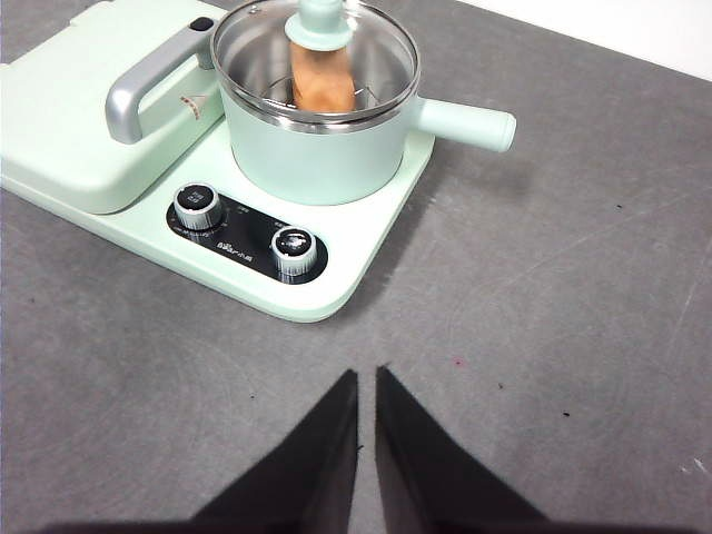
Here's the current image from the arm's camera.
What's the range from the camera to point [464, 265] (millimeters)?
~463 mm
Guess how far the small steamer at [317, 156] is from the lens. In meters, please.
~0.371 m
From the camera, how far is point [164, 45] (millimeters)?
~399 mm
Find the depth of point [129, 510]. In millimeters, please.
~329 mm
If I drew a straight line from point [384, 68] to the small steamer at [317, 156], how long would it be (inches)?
~4.2 in
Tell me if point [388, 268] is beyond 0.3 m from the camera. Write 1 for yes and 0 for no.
1
